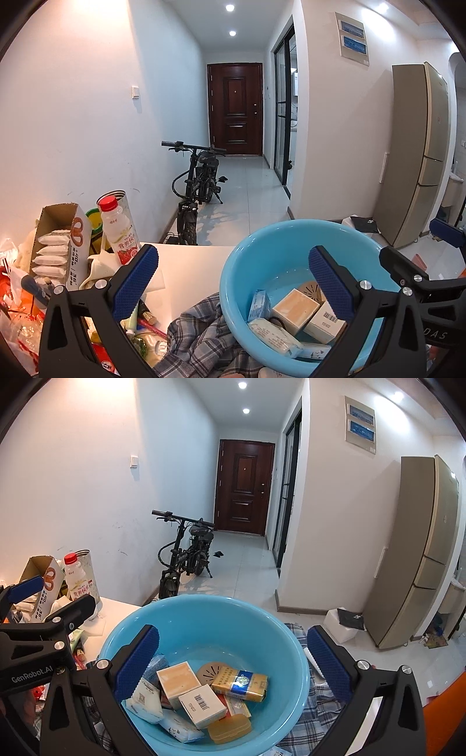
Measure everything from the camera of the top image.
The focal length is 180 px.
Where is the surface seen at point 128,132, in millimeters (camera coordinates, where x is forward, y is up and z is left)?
(967, 396, 662)

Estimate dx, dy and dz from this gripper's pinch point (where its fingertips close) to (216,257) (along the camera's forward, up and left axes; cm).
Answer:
(29.0, -12.1, 3.9)

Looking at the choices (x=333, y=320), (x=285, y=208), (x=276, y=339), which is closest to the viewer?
(x=276, y=339)

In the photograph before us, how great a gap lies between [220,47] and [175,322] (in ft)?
13.056

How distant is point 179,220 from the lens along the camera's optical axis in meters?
1.287

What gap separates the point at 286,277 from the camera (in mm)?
335

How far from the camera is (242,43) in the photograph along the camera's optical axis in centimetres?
246.7

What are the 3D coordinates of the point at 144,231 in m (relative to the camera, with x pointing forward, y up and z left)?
(1.208, -0.281, 0.650)

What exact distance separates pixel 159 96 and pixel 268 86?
7.704 ft

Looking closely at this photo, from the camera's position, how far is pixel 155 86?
121.6cm

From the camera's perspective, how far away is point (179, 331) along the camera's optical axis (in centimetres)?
22.4

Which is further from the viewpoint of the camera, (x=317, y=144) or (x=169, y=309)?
(x=317, y=144)

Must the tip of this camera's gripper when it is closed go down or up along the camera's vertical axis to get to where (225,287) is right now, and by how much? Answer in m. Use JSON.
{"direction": "down", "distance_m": 0.089}

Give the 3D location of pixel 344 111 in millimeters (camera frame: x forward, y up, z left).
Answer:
(1137, 680, -920)

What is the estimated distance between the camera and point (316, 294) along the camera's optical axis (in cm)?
27.8

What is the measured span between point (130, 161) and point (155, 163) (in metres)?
0.382

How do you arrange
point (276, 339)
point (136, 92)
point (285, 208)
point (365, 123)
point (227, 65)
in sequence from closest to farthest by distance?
point (276, 339) < point (136, 92) < point (365, 123) < point (285, 208) < point (227, 65)

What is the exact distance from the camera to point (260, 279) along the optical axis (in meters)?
0.309

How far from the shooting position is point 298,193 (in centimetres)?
157.4

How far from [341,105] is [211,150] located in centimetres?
112.1

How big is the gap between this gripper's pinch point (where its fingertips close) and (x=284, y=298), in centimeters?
19.8

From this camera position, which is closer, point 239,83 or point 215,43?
point 215,43

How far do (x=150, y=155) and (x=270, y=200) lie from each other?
1495mm

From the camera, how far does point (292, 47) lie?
1707mm

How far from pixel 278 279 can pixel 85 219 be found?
47.1 cm

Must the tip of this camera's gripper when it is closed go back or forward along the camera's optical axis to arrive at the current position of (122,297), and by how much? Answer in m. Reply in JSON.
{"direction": "back", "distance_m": 0.069}

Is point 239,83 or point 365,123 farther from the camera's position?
point 239,83
